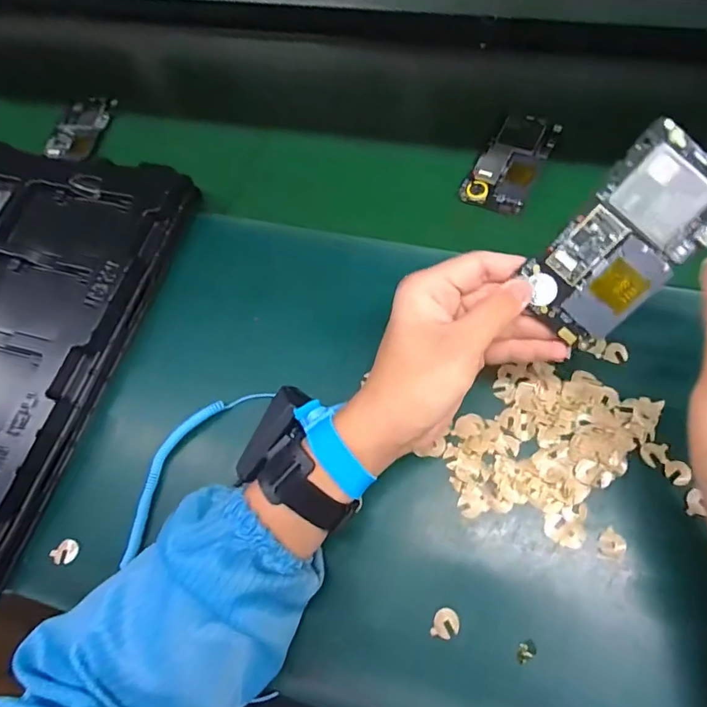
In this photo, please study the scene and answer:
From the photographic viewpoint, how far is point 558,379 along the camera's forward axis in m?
0.362

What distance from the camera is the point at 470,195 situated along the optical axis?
0.454 metres

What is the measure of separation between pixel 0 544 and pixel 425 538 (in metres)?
0.318

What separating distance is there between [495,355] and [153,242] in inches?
13.35

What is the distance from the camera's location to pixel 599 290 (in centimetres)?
27.2

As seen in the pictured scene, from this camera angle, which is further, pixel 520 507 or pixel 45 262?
pixel 45 262

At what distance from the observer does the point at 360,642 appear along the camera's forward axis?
1.065 feet

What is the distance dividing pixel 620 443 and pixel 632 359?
0.071m

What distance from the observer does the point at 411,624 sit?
32.4cm

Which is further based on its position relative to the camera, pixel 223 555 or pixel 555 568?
pixel 555 568

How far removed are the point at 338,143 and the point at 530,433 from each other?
1.367 feet

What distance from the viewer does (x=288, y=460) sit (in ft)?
0.996

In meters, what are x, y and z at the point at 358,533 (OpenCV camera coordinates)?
(0.006, 0.131, 0.353)

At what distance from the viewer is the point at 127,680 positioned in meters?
0.288

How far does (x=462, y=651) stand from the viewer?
1.024 feet

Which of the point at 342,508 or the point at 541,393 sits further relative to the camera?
the point at 541,393

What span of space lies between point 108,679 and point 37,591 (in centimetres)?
17.4

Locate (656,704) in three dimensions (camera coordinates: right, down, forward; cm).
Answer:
(18.5, 21.4, 27.4)

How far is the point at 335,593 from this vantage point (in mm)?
338

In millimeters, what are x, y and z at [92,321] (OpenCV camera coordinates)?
(-217, -27, 439)

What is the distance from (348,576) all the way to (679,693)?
8.55 inches
